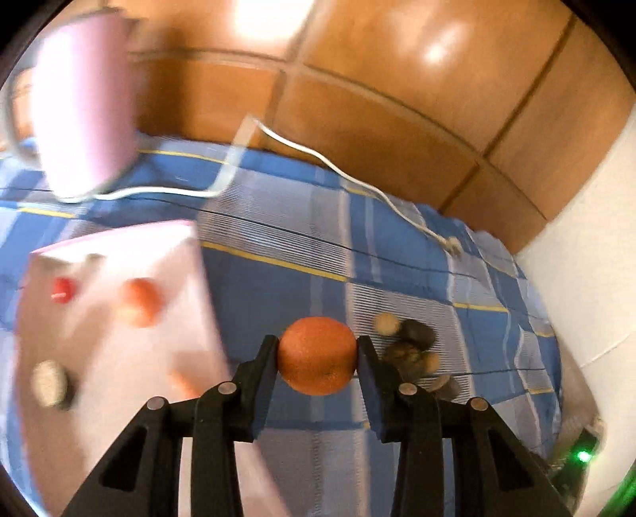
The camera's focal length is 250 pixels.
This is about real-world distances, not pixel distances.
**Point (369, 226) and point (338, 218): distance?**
I'd say 1.8in.

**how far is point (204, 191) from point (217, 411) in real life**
Roughly 10.9in.

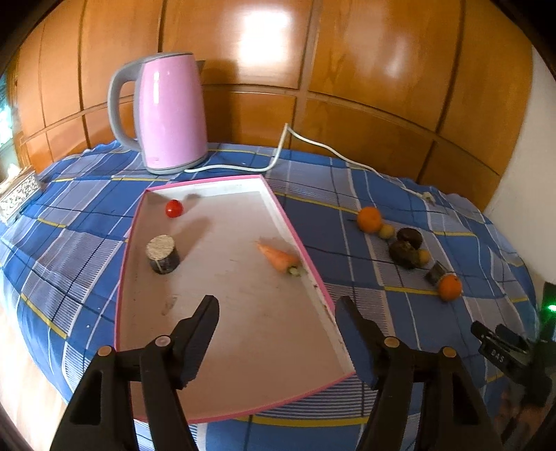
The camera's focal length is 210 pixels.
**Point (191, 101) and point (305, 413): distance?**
I'd say 18.4in.

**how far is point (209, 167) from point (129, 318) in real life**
Roughly 12.0in.

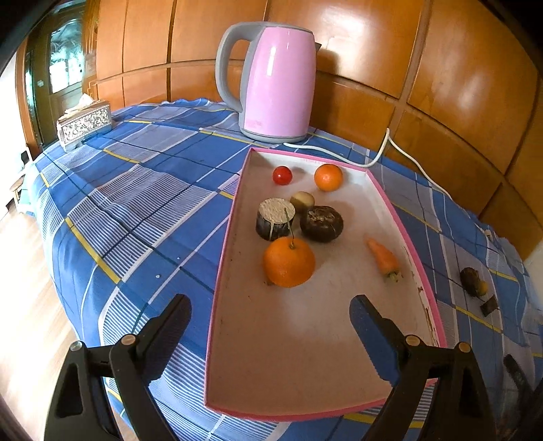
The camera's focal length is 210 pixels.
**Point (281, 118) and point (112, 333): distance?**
I'd say 15.7in.

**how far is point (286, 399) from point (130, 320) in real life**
Roughly 5.2in.

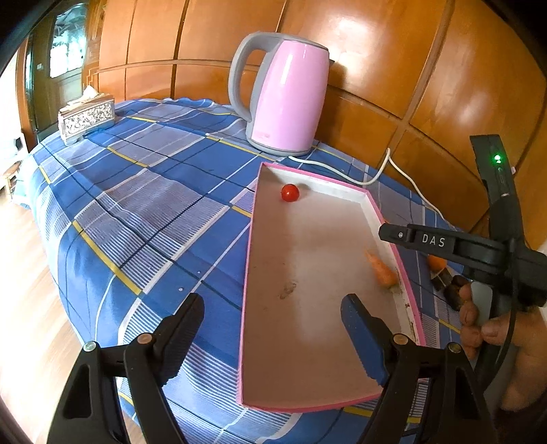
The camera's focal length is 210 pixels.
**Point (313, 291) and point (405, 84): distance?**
I'd say 20.6in.

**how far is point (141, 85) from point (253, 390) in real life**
Roughly 41.9in.

